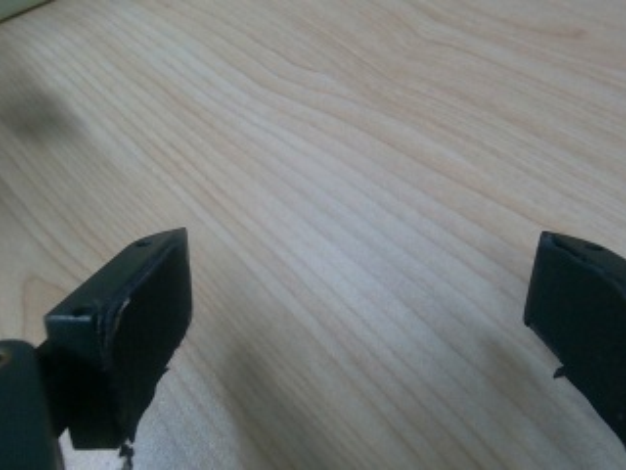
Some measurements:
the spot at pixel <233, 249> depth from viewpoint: 0.132 m.
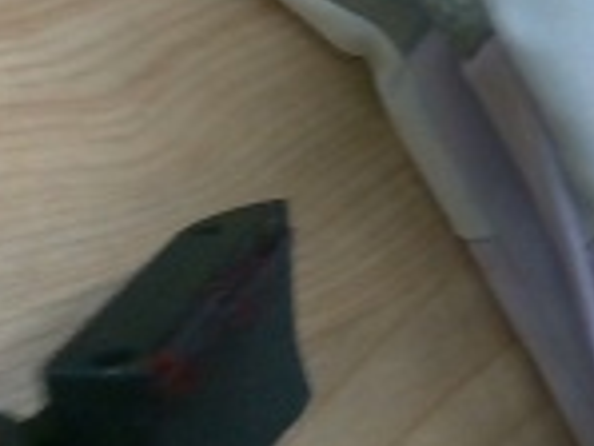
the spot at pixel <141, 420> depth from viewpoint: 0.069 m.
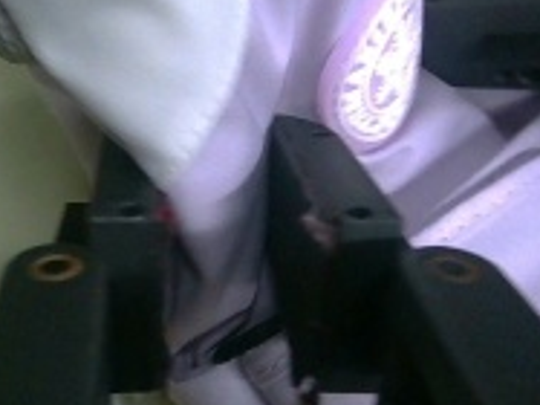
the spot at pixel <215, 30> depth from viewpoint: 0.072 m.
